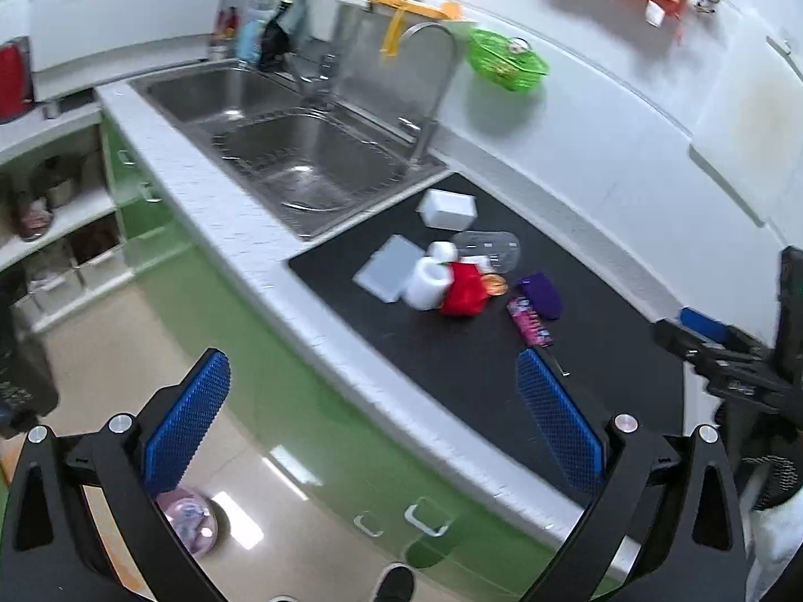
Q: Is the white box at (x=447, y=211) too wide for the jaws at an opening of 2 cm? Yes or no?
A: yes
Q: Moving the white box at (x=447, y=211) toward the green basket at (x=515, y=72): up or down, as seen in the picture?
A: up
